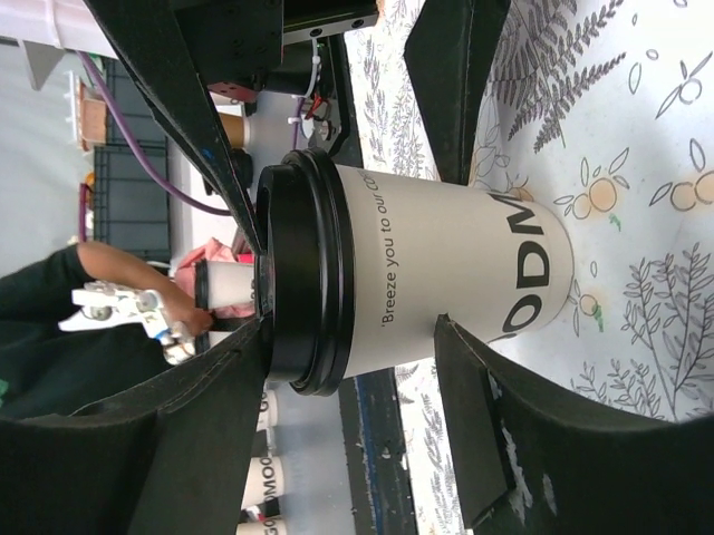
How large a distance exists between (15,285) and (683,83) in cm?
124.8

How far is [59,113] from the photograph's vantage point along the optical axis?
7.786 feet

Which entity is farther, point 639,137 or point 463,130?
point 463,130

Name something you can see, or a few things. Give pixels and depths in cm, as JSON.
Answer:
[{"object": "cup", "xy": [435, 273], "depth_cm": 14.3}]

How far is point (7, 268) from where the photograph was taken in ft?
7.061

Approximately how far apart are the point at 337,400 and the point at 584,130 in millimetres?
352

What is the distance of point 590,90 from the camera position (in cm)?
16.8

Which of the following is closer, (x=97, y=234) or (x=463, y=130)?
(x=463, y=130)

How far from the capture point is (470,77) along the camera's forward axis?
0.167 meters

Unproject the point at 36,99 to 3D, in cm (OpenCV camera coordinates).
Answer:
(-173.5, -93.3, 234.1)

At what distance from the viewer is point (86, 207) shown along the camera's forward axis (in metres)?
2.206

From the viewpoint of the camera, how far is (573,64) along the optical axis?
0.175 metres

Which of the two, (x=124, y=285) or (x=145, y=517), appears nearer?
(x=145, y=517)

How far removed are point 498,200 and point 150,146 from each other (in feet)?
8.127

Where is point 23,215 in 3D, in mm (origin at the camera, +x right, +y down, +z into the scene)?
(-1712, -291, 2225)

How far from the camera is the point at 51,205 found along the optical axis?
2283mm

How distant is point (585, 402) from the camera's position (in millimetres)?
80

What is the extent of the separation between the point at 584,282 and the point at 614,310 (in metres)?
0.016
